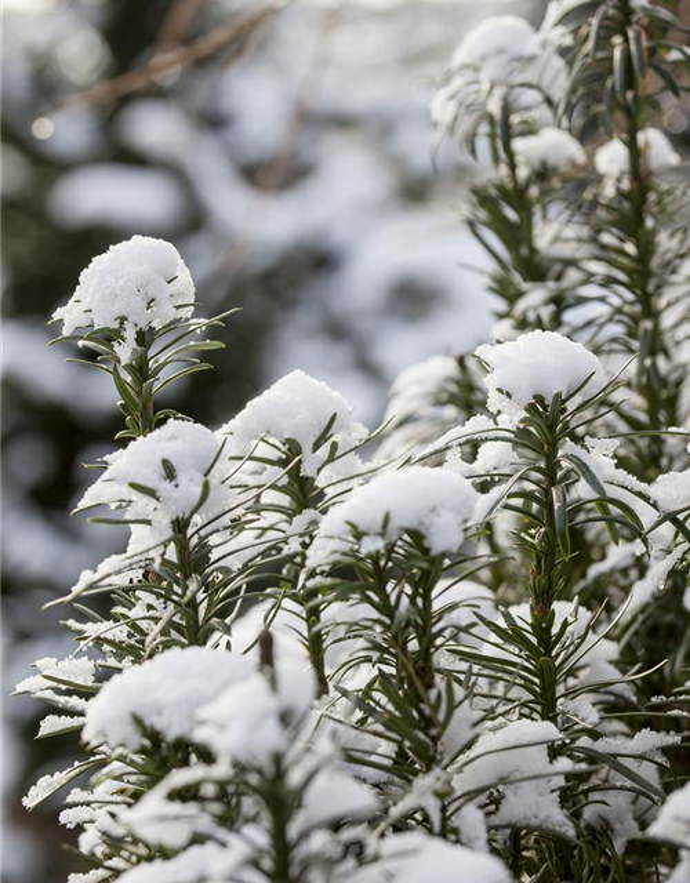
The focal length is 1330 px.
Q1. Could you tell me how far apart the snow clump seen at (398, 515) and the snow cap on branch seen at (162, 696) really are? Report lengths in meters. Return JSON.
A1. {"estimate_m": 0.096}

Q2. Are the camera and the snow clump seen at (398, 515) separated by more than 0.23 meters? Return JSON.
A2. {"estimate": true}

Q3. What depth would a depth sensor at the camera report for pixel (198, 686)? Report lengths in meters. Return JSON.
A3. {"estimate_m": 0.408}

Q4. Estimate the distance from the camera to pixel (255, 715). Report lengths in meters. Return JSON.
A4. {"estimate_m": 0.368}

Q5. how far away is pixel (198, 686) from pixel (255, 715)
Report lengths in meters. Return JSON.
A5. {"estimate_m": 0.045}

